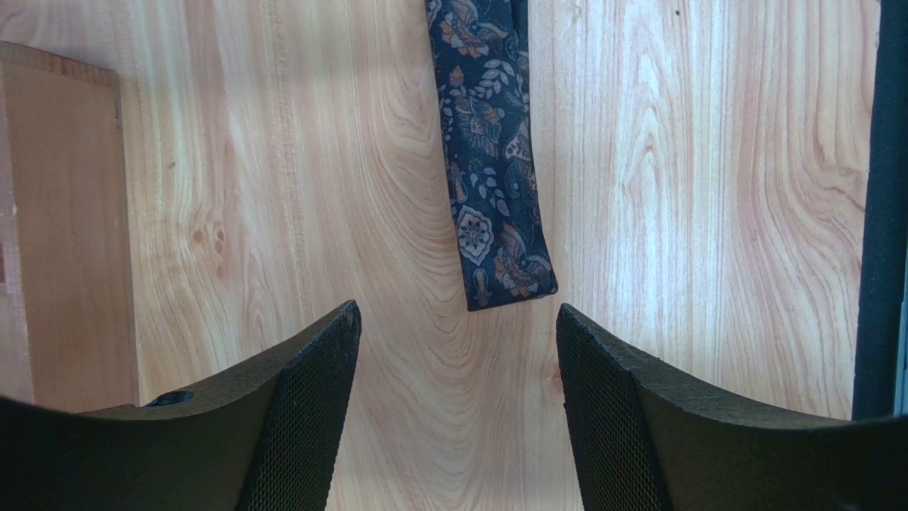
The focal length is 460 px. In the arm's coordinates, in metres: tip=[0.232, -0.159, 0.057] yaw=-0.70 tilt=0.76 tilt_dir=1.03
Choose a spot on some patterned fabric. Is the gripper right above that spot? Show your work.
Patterned fabric: at (477, 27)
Spot straight below the gripper: (468, 302)
Error right in the picture ≈ 0.001 m
Error up in the picture ≈ 0.101 m
Picture right, in the arm's axes = (cos(yaw), sin(yaw)) = (cos(-0.70), sin(-0.70)) = (0.765, -0.644)
Picture up, in the arm's axes = (-sin(yaw), cos(yaw)) = (0.644, 0.765)
Move = error right × picture right + error up × picture up = 0.001 × (0.765, -0.644) + 0.101 × (0.644, 0.765) = (0.066, 0.077) m
Goal = tip + move = (0.232, -0.159) + (0.066, 0.077) = (0.298, -0.082) m
Length of the move = √(0.066² + 0.077²) = 0.101 m
Lined up (within 0.02 m)? 0.101 ≥ 0.02, so no
